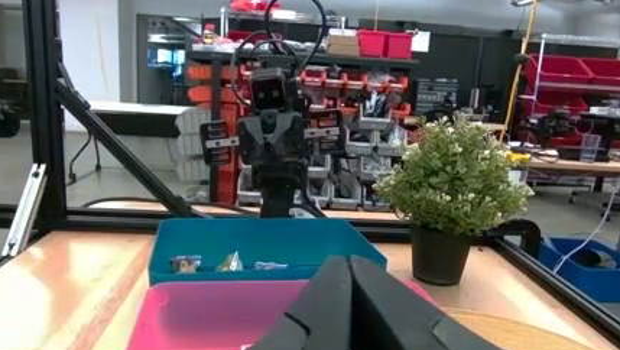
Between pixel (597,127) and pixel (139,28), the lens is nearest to pixel (597,127).
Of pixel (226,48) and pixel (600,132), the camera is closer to pixel (226,48).
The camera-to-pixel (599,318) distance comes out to 1.8 feet.
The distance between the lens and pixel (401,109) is 7.4 feet.
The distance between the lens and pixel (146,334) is 1.3 feet.
